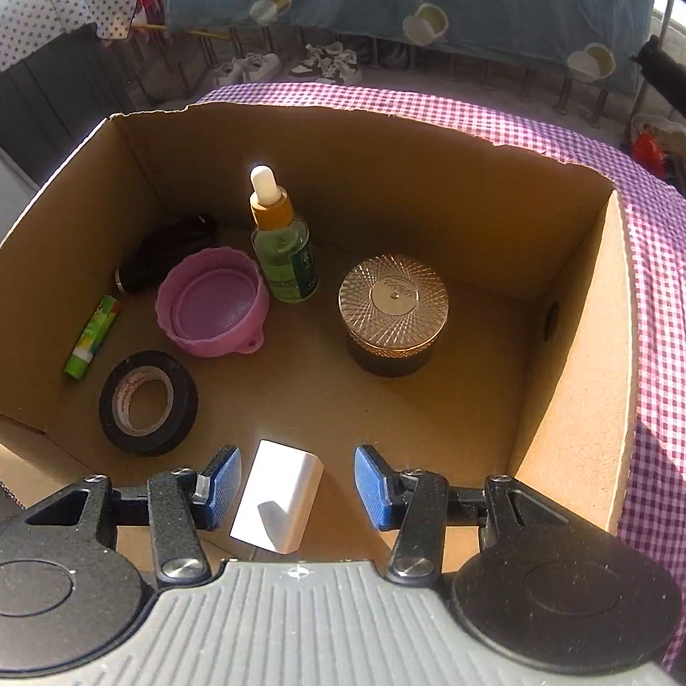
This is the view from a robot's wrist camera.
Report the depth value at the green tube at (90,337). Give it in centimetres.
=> 24.8 centimetres
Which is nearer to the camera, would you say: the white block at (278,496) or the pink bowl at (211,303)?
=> The white block
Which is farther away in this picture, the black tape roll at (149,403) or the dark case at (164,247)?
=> The dark case
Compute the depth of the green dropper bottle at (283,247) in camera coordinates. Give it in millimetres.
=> 197 millimetres
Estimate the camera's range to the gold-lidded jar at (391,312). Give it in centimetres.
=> 18.3 centimetres
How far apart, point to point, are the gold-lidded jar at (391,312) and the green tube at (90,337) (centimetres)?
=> 19.9 centimetres
